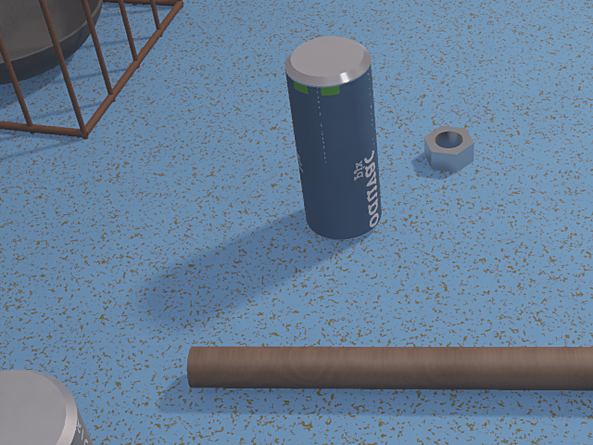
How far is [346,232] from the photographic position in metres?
0.655

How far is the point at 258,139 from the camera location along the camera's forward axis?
2.505 feet

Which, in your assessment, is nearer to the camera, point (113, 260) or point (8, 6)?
point (113, 260)

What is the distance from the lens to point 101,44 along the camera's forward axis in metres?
0.900

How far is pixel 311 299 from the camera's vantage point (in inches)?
24.73

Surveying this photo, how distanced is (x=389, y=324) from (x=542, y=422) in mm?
113

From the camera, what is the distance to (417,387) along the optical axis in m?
0.553

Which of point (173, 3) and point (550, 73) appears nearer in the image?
point (550, 73)

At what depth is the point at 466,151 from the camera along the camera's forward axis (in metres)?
0.702

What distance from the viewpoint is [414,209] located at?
682 millimetres

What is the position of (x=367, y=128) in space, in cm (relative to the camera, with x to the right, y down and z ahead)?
(4.4, -5.9, 61.0)

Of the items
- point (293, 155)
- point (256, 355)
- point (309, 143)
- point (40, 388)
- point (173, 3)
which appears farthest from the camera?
point (173, 3)

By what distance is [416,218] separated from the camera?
0.675 meters

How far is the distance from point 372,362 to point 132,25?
495 mm

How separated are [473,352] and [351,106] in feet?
0.538

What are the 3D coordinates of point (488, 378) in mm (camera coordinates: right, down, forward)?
(107, 87, 543)
